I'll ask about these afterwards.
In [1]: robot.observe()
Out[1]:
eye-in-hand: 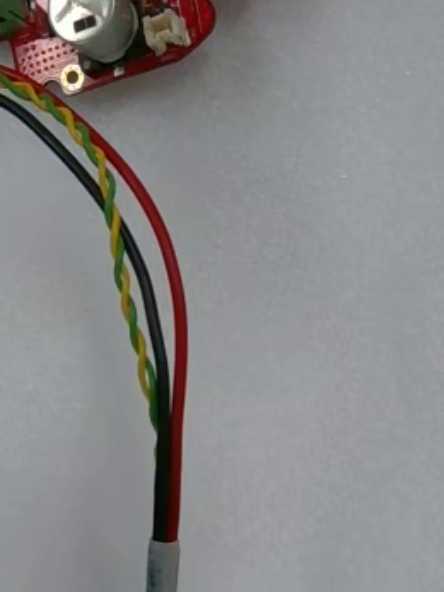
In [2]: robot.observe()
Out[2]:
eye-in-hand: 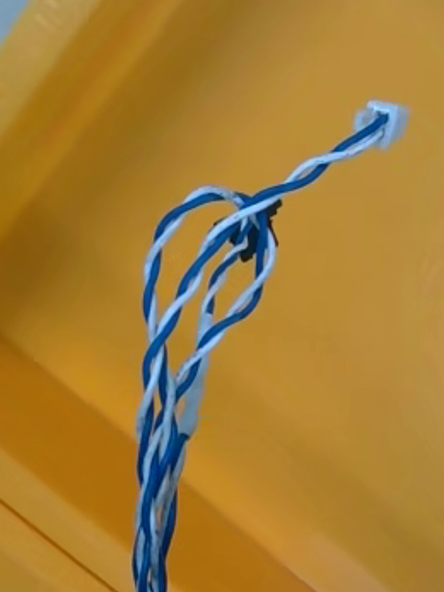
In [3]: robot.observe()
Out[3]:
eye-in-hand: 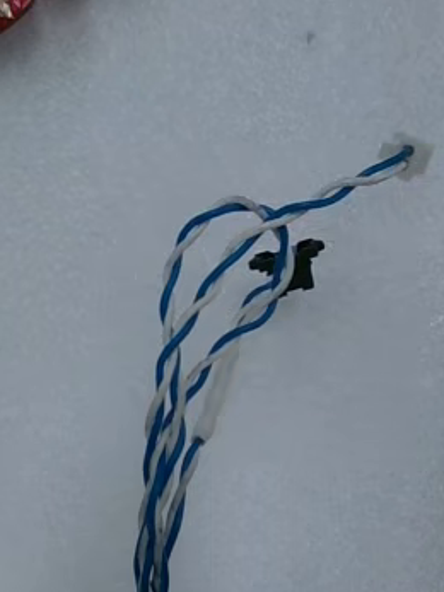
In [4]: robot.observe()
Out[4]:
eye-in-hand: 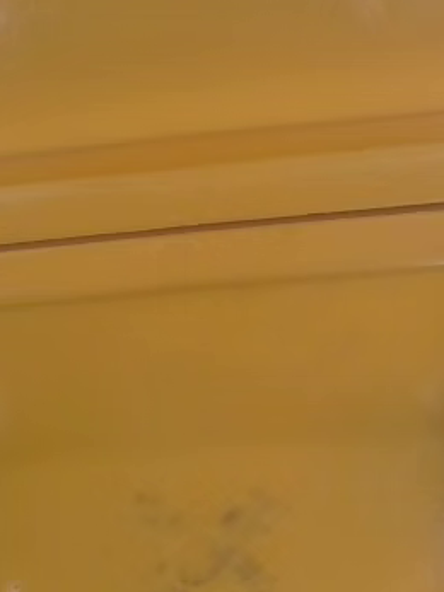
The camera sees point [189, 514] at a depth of 27.1cm.
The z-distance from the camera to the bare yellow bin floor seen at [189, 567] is 27.8cm.
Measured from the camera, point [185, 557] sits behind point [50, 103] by 4.9cm.
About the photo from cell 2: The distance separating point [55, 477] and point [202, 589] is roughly 6.6cm.
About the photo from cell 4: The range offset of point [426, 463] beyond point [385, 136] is 5.5cm.
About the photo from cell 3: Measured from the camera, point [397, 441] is 15.4cm away.
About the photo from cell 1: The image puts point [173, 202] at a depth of 17.0cm.
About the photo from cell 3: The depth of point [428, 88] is 15.9cm.
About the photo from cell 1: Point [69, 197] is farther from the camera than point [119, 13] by 2.5cm.
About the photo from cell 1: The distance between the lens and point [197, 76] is 16.9cm.
